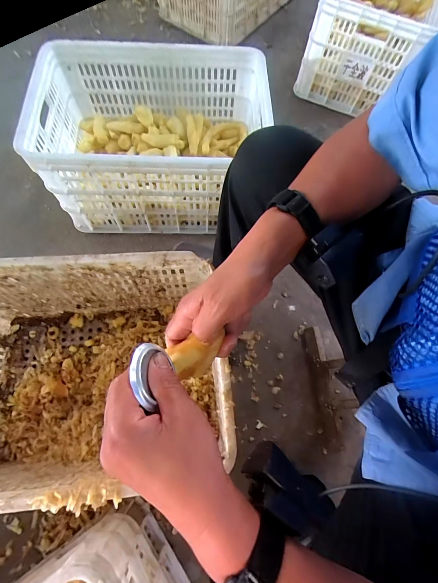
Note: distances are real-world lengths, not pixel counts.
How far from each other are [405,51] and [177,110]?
27.01 inches

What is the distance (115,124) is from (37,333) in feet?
1.91

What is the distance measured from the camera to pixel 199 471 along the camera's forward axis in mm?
206

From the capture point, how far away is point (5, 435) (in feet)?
2.08

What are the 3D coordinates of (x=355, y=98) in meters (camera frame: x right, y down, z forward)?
(0.478, -0.676, 1.014)

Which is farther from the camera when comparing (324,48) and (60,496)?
(324,48)

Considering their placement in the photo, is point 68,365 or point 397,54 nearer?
point 68,365

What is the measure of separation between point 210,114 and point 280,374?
777mm

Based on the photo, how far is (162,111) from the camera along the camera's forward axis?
0.85 metres

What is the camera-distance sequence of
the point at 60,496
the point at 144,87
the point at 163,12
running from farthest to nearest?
the point at 163,12 → the point at 144,87 → the point at 60,496

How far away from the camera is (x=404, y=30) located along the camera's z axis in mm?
822

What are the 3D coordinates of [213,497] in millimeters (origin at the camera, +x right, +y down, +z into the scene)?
(-4, 144, 202)

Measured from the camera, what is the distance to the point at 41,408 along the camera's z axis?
0.65m

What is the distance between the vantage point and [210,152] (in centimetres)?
79.6

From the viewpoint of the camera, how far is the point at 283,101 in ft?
3.48

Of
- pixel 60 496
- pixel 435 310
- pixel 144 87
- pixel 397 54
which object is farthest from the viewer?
pixel 397 54

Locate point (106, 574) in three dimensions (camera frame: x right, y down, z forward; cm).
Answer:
(-14.5, 36.6, 37.5)

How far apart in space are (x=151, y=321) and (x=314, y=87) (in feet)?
3.34

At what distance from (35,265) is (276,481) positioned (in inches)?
19.01

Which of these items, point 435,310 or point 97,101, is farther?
point 97,101

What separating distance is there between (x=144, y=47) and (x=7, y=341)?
740 millimetres

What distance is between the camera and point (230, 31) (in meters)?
1.05

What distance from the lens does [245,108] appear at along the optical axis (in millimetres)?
844
